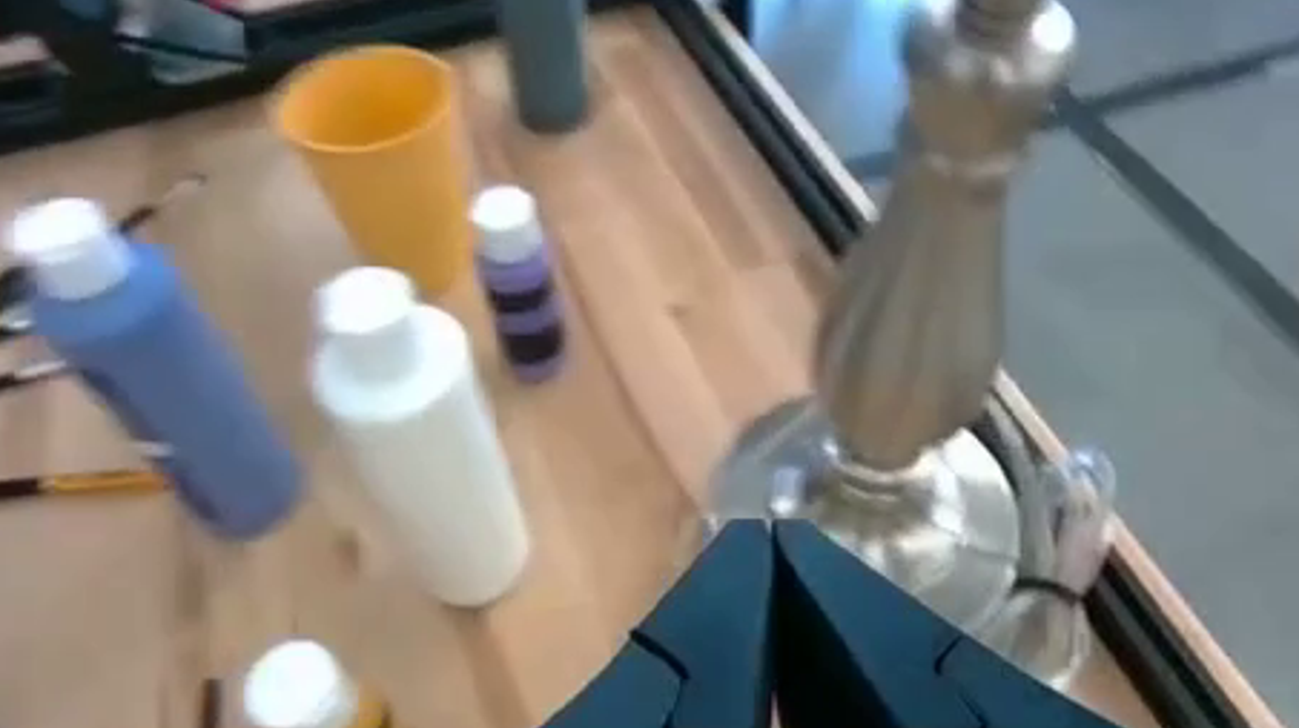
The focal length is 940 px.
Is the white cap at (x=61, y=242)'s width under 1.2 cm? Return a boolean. False
